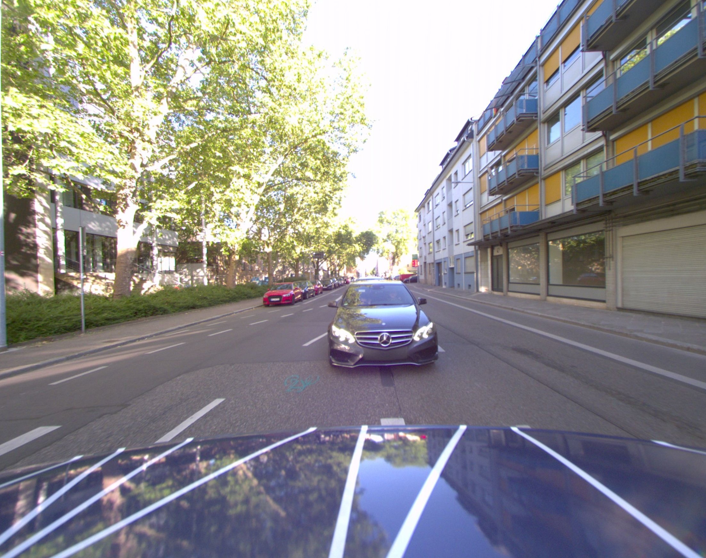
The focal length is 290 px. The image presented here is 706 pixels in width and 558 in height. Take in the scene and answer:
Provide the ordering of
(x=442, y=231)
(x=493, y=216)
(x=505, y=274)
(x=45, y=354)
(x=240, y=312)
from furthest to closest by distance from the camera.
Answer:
(x=442, y=231) → (x=493, y=216) → (x=505, y=274) → (x=240, y=312) → (x=45, y=354)

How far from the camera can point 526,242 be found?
51.4ft

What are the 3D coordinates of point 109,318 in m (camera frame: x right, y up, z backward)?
(-8.26, -1.36, -10.30)

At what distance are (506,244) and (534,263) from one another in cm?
206

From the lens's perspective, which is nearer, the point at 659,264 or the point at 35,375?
the point at 35,375

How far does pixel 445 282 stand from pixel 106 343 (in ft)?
97.5

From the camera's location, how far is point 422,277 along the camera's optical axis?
152 feet

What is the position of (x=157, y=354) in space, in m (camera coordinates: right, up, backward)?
(-4.67, -1.83, -7.24)

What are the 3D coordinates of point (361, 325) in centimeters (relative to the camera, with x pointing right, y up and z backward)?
(17, -78, -491)

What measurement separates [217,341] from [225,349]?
122cm

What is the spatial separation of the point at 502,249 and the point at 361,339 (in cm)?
1729

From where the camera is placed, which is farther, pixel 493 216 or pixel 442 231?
pixel 442 231

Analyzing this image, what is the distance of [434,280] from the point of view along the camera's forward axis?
129ft

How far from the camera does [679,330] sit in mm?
7162

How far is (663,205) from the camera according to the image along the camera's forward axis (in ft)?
26.4

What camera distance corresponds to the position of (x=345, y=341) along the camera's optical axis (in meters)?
4.62

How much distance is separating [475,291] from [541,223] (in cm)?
1037

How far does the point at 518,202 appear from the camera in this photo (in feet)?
53.6

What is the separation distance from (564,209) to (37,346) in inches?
740

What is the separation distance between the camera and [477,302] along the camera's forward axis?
1675cm

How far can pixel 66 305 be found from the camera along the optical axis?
34.4 ft

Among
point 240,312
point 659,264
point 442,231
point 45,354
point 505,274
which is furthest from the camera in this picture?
point 442,231

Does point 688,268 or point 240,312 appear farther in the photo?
point 240,312
